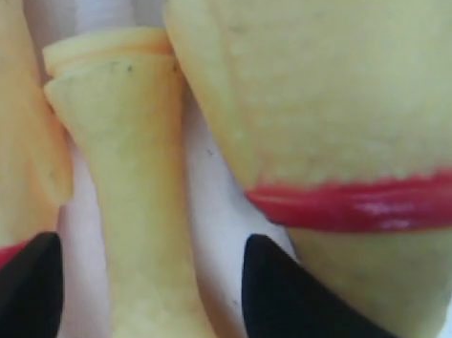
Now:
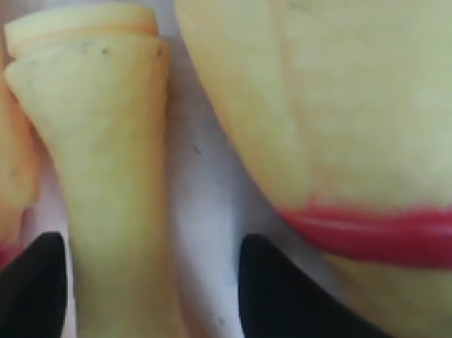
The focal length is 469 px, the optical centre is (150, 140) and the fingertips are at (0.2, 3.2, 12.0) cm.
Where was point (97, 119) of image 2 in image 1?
[123, 127]
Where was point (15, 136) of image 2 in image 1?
[53, 141]
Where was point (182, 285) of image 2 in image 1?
[200, 270]
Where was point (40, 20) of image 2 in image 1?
[74, 44]
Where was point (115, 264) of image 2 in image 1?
[141, 251]
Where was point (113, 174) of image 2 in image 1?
[138, 173]
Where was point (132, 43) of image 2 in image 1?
[151, 61]
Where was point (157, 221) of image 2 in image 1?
[177, 214]
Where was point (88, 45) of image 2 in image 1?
[115, 64]
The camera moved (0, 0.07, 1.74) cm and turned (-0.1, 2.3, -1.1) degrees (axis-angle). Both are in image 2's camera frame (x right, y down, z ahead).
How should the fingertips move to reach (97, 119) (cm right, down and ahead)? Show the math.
In image 1: (123, 127)
Lens distortion: small
Without the rotation = (123, 127) rotated by (0.1, -2.3, 1.1) degrees = (104, 125)
Disparity in x = 104 - 97 = 7 px, too small to triangulate
Depth ≈ 10.6 cm
Right of the camera = (x - centre x) * depth / focal length = (97 - 150) * 10.6 / 469 = -1.2 cm
Down from the camera = (y - centre y) * depth / focal length = (119 - 140) * 10.6 / 469 = -0.5 cm
From the fingertips = (right, down, depth) - fingertips = (-1.2, -0.5, 10.6) - (0.2, 3.2, 12.0) = (-1.4, -3.7, -1.4) cm
Is that point where the fingertips would close? no
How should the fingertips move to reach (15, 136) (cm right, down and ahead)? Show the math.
In image 1: (53, 141)
Lens distortion: small
Without the rotation = (53, 141) rotated by (0.1, -2.3, 1.1) degrees = (33, 138)
Disparity in x = 33 - 15 = 18 px
Pixels from centre = 33 - 150 = -117 px
Depth = (focal length * move right - pixels from centre * move ahead) / disparity = (469 * 0 - (-117) * 1.74) / 18 = (0 - (-203.58)) / 18 = 203.58 / 18 = 11.3 cm
Right of the camera = (x - centre x) * depth / focal length = (15 - 150) * 11.3 / 469 = -3.3 cm
Down from the camera = (y - centre y) * depth / focal length = (136 - 140) * 11.3 / 469 = -0.1 cm
From the fingertips = (right, down, depth) - fingertips = (-3.3, -0.1, 11.3) - (0.2, 3.2, 12.0) = (-3.5, -3.3, -0.7) cm
Is that point where the fingertips would close? no
